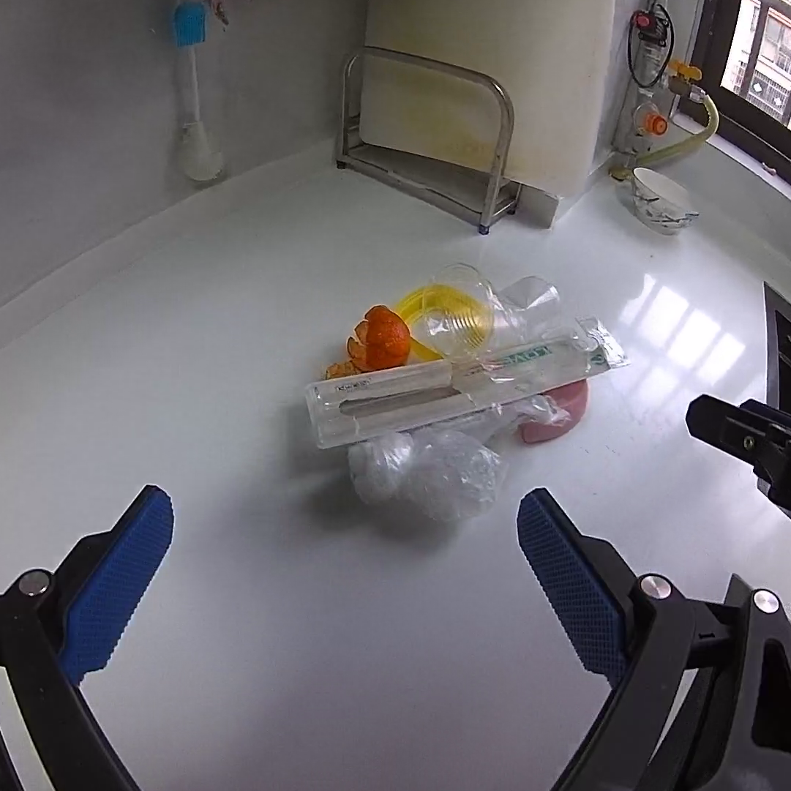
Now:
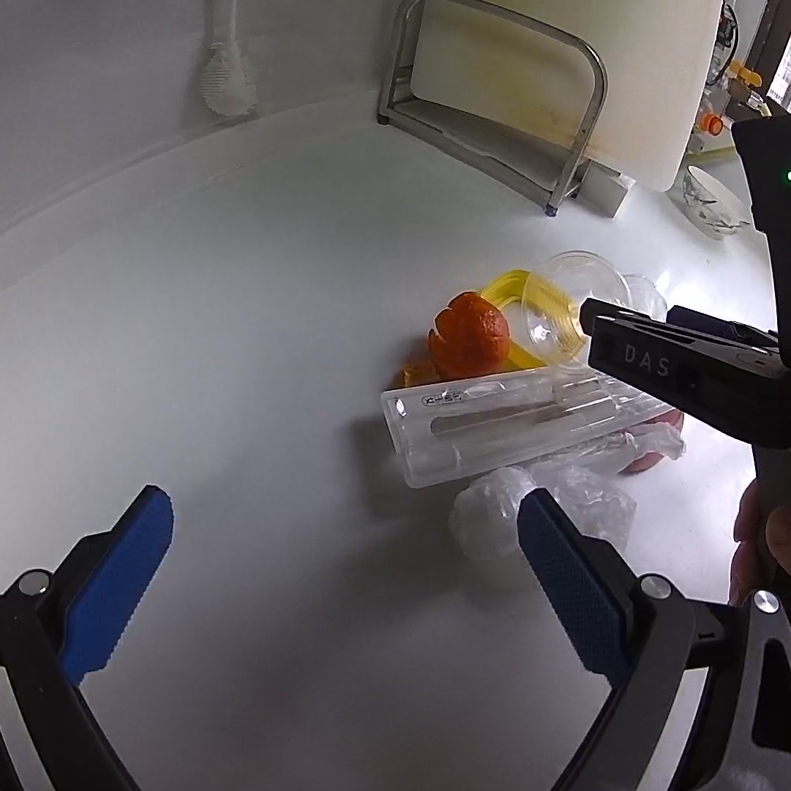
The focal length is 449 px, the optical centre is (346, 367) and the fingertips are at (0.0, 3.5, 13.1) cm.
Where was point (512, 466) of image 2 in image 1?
[399, 432]
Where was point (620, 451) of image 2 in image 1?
[492, 419]
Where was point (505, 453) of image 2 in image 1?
[396, 423]
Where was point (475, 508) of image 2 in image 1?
[361, 461]
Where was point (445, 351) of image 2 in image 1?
[359, 352]
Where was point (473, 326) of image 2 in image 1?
[380, 332]
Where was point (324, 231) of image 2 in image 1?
[278, 267]
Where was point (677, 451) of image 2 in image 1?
[544, 416]
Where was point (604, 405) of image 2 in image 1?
[488, 386]
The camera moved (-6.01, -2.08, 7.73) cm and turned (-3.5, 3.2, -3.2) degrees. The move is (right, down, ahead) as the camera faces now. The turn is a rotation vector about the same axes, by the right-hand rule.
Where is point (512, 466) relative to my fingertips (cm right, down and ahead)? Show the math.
Same point in image 1: (399, 432)
Lens distortion: too large to triangulate
Depth ≈ 19.1 cm
Right of the camera ≈ 7.6 cm
Down from the camera ≈ 4.5 cm
Offset = (right, down, depth) - fingertips = (7.6, 4.5, 19.1) - (0.0, 3.5, 13.1) = (7.6, 1.0, 6.0) cm
Would closing now pinch that exact spot? no
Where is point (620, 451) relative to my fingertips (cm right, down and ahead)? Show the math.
Same point in image 1: (492, 419)
Lens distortion: too large to triangulate
Depth ≈ 20.1 cm
Right of the camera ≈ 14.4 cm
Down from the camera ≈ 4.5 cm
Offset = (right, down, depth) - fingertips = (14.4, 4.5, 20.1) - (0.0, 3.5, 13.1) = (14.4, 1.0, 7.0) cm
Would closing now pinch that exact spot? no
